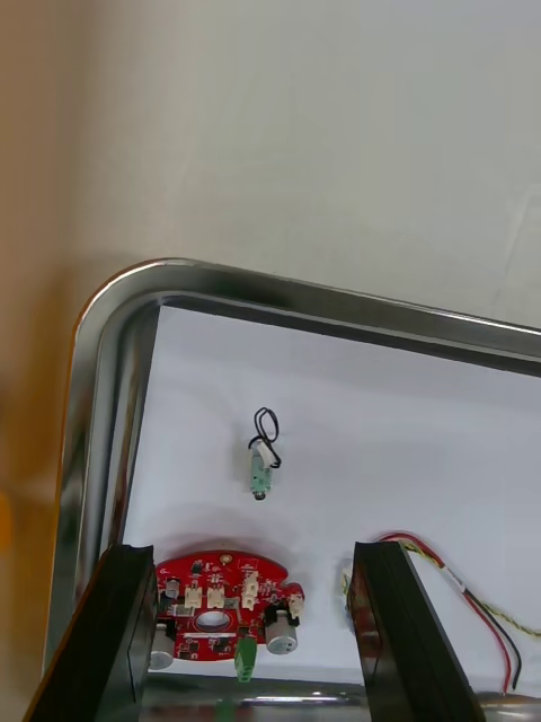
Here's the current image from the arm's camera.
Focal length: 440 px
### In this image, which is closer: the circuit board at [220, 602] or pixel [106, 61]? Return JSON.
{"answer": "pixel [106, 61]"}

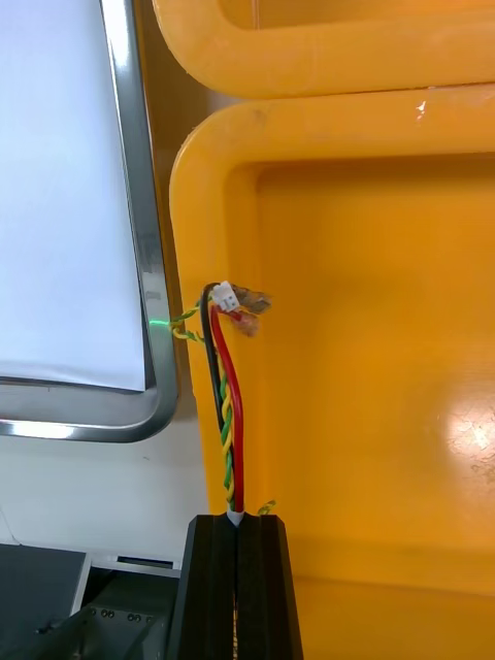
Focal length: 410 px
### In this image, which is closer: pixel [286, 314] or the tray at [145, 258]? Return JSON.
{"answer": "tray at [145, 258]"}

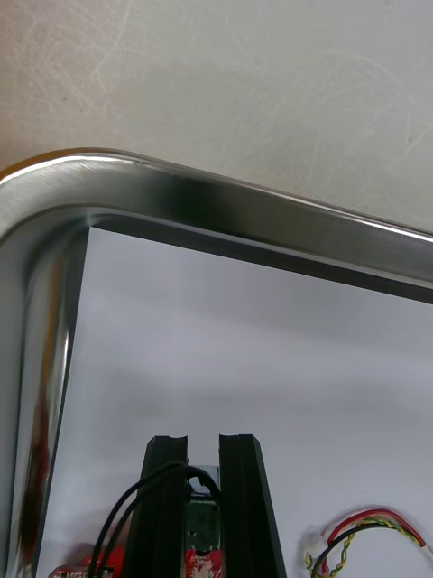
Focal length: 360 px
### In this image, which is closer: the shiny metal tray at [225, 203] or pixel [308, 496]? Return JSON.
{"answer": "shiny metal tray at [225, 203]"}

